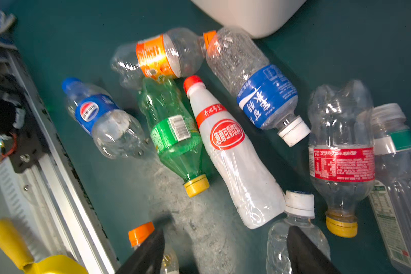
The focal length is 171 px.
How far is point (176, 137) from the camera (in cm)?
20.5
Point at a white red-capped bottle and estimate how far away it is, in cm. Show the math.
Location: (234, 157)
Edge pixels: (195, 76), (270, 220)
Apparent size = √((270 − 195)² + (220 − 76)²) = 162 px
Actual size ≈ 19.4 cm
Distance from the camera = focal length × actual size / apparent size = 171 × 19.4 / 162 = 20.5 cm
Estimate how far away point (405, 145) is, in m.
0.17
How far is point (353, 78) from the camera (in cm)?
23.4
